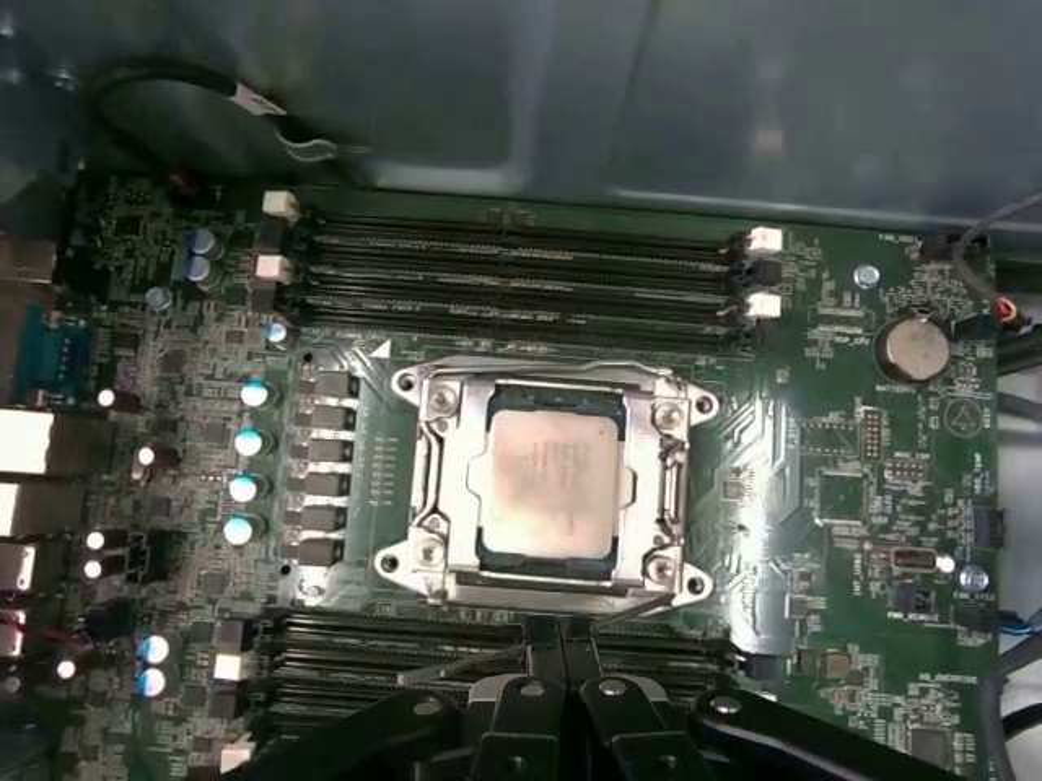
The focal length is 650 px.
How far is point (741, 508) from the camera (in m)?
0.20
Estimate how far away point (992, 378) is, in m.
0.21
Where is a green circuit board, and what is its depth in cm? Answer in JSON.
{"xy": [831, 467], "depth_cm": 20.3}
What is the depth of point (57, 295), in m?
0.20
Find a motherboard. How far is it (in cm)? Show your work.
Position in the image: (414, 423)
Edge pixels: (90, 476), (995, 475)
Apparent size = sqrt((995 - 90)^2 + (476 - 475)^2) = 905 px
Actual size ≈ 28.5 cm
Depth = focal length * actual size / apparent size = 650 * 28.5 / 905 = 20.5 cm
